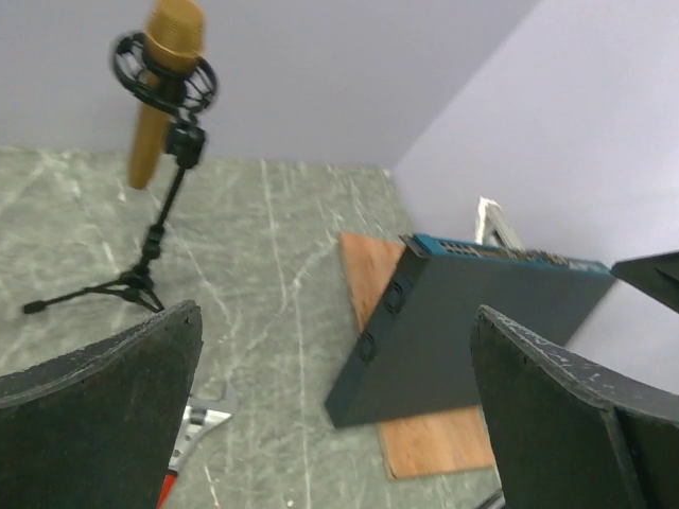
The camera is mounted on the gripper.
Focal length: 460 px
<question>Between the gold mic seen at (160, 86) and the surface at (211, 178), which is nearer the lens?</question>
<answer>the gold mic seen at (160, 86)</answer>
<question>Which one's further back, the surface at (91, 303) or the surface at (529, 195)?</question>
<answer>the surface at (529, 195)</answer>
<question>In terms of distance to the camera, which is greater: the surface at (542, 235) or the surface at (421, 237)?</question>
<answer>the surface at (542, 235)</answer>
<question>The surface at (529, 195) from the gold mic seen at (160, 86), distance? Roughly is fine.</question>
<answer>697 mm</answer>
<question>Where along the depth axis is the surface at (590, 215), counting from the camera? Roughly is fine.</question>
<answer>790 mm</answer>
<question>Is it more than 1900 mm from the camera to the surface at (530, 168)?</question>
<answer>no</answer>
